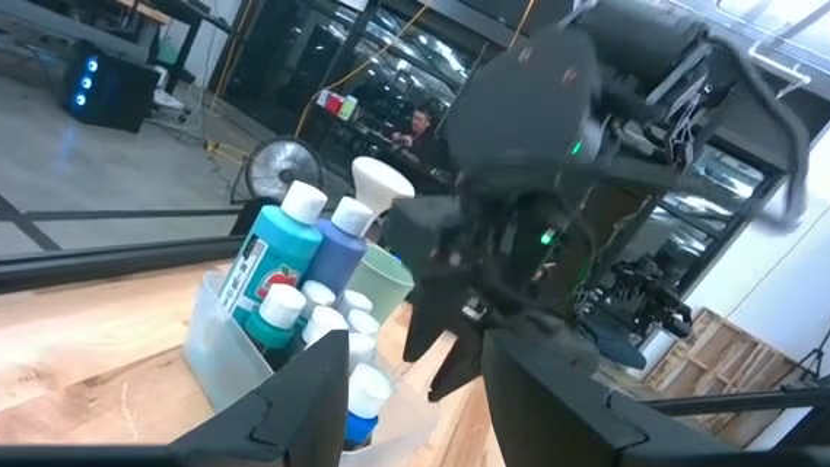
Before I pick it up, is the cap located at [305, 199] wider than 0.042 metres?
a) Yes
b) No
b)
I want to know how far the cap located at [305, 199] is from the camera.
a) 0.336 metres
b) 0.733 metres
a)
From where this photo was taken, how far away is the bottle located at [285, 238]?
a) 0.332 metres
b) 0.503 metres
a)
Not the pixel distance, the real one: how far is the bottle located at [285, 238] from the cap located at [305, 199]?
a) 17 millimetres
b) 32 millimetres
b)
